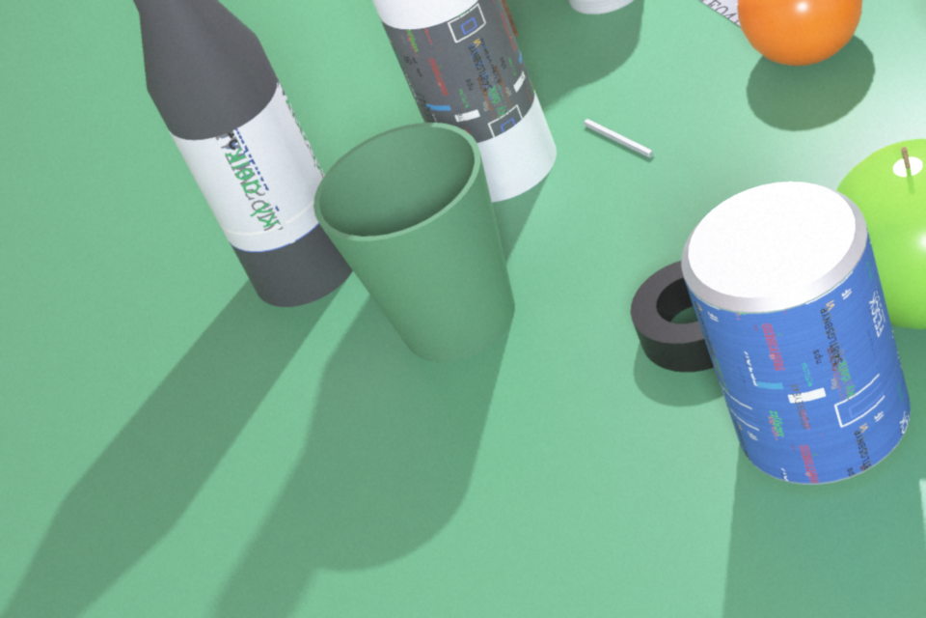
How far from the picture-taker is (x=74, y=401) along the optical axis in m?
1.00

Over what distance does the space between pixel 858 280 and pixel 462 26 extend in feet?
0.93

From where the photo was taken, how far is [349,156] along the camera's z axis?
91.2 centimetres

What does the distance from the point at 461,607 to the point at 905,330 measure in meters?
0.23

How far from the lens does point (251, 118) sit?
0.92 m

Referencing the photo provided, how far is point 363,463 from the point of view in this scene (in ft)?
2.93

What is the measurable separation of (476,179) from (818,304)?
0.663 ft

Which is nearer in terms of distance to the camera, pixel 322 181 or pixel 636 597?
pixel 636 597

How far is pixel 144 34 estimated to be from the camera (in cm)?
90.4

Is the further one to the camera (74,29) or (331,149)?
(74,29)

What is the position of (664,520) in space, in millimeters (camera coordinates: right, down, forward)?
(85, 90, 807)

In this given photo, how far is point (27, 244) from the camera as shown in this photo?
44.06 inches

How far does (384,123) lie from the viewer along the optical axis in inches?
42.92

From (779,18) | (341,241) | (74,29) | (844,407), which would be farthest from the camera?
(74,29)

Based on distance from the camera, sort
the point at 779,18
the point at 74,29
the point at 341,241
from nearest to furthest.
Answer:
the point at 341,241, the point at 779,18, the point at 74,29

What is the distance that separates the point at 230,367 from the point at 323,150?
6.76 inches

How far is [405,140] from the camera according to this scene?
0.92 metres

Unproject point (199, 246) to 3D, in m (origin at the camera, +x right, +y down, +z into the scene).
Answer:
(-0.148, -0.035, 1.061)

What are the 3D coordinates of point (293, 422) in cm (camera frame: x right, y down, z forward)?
(-8.3, 5.5, 92.9)

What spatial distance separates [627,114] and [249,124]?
217 mm

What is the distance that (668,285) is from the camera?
0.88 metres

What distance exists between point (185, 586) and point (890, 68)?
1.450 ft

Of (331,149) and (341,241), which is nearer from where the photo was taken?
(341,241)
